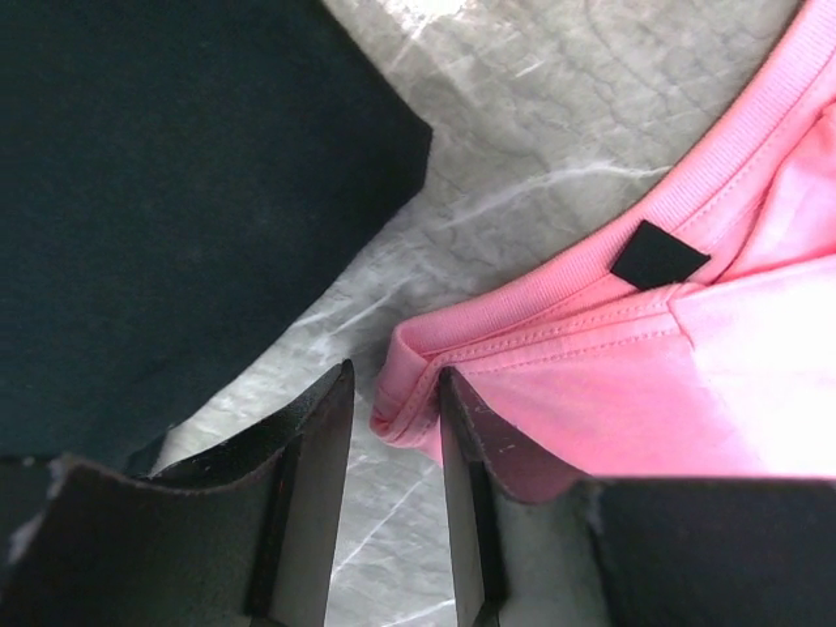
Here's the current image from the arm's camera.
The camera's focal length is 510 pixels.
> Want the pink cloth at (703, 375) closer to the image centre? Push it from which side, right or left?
right
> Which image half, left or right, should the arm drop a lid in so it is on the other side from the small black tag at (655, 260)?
left
